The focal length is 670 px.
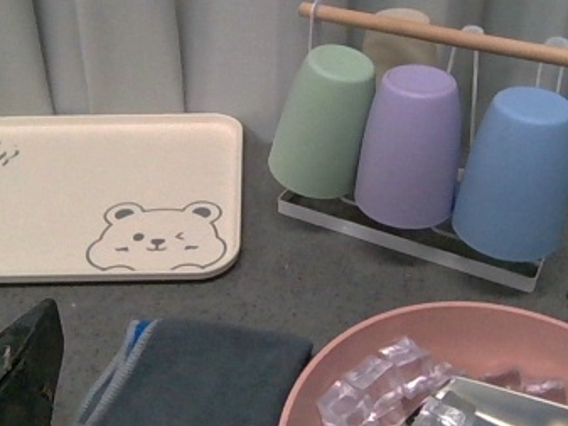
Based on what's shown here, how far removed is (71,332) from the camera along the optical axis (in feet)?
1.624

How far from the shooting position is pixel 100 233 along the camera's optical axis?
1.930 feet

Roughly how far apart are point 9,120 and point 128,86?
0.143 m

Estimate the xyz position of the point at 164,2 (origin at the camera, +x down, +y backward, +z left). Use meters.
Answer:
(-0.212, -0.659, 0.120)

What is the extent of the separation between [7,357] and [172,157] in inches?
24.35

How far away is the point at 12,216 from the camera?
0.608m

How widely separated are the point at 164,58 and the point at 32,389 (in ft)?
2.127

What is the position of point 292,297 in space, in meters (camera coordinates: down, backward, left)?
(0.065, -0.528, -0.006)

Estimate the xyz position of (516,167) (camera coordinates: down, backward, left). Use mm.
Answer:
(-31, -447, -154)

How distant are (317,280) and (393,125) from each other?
0.144 meters

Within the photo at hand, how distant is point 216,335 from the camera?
1.524 feet

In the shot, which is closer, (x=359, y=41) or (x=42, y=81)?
(x=359, y=41)

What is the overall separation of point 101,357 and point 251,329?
0.353 feet

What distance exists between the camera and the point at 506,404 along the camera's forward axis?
1.083 ft

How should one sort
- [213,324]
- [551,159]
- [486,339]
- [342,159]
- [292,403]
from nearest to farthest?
[292,403], [486,339], [551,159], [213,324], [342,159]

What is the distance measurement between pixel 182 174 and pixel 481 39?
12.27 inches

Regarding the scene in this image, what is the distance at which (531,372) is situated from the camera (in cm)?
37.5

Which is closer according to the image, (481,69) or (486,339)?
(486,339)

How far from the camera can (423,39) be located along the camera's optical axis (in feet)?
1.788

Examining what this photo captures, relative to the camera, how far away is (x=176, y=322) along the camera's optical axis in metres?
0.472

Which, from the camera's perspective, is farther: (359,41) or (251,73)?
(251,73)

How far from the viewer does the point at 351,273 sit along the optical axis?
0.551 meters

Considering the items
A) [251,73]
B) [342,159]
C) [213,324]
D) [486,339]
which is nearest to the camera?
[486,339]
